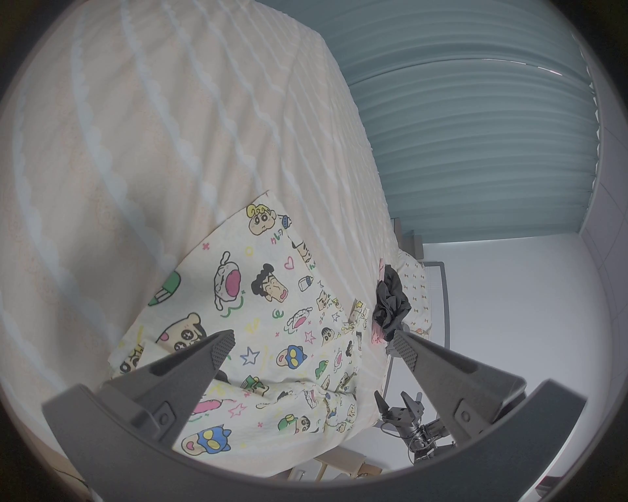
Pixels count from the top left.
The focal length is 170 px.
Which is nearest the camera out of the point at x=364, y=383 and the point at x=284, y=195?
point at x=284, y=195
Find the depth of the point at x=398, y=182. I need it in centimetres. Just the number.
133.3
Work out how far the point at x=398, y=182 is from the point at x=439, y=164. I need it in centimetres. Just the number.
38.4
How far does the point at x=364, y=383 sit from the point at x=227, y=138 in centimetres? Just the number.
86.6
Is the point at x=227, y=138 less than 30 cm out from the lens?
Yes
